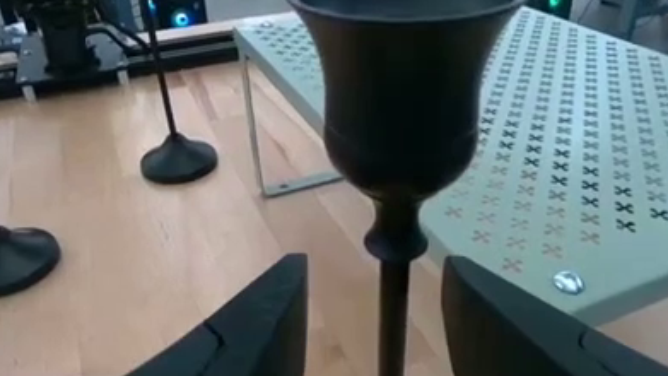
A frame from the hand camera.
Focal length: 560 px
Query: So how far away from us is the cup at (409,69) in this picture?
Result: About 8.0 centimeters
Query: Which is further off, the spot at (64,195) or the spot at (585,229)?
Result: The spot at (64,195)
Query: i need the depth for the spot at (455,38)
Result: About 7.9 centimeters
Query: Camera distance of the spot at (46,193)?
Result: About 46.7 centimeters
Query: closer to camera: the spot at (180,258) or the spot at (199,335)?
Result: The spot at (199,335)
